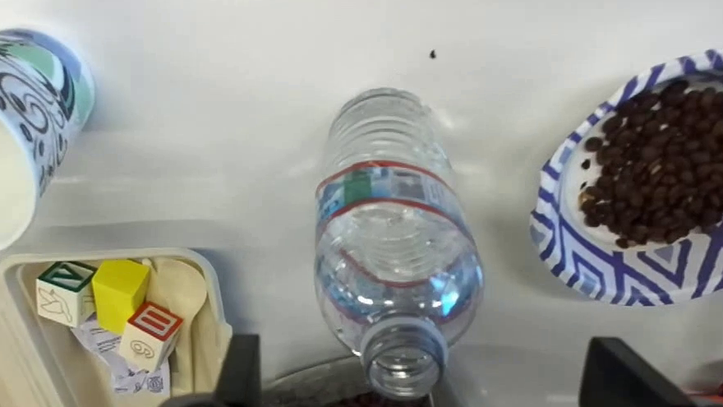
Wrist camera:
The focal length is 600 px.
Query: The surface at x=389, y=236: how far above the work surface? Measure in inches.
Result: 5.7 in
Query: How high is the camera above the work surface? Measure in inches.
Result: 13.0 in
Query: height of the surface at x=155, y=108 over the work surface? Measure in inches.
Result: 0.0 in
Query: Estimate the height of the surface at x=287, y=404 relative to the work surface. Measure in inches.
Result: 2.5 in
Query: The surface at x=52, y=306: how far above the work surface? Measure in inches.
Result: 1.3 in
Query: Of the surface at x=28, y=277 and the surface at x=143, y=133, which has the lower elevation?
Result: the surface at x=143, y=133
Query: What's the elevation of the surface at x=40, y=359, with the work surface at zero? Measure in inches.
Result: 1.3 in
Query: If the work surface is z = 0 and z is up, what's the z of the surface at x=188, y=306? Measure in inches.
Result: 0.7 in
